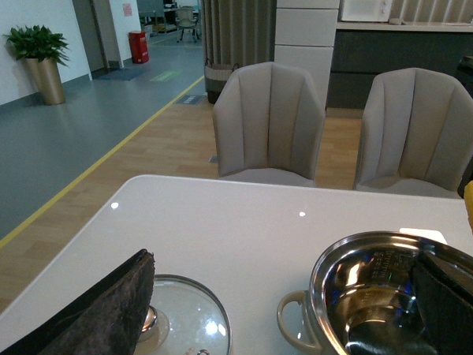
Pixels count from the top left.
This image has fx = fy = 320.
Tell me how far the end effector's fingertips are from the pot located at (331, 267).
I'd put it at 317 mm.

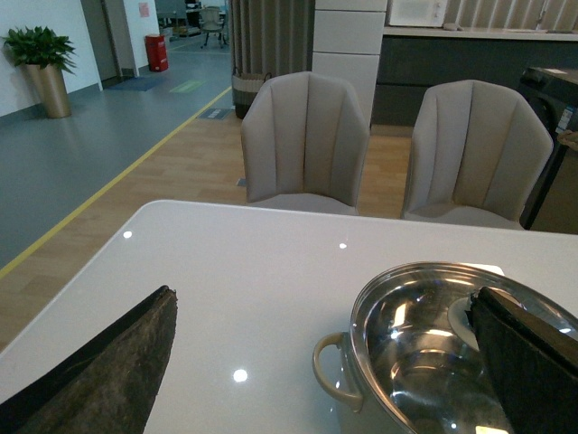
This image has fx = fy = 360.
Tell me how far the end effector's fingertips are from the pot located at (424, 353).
I'd put it at 400 mm.

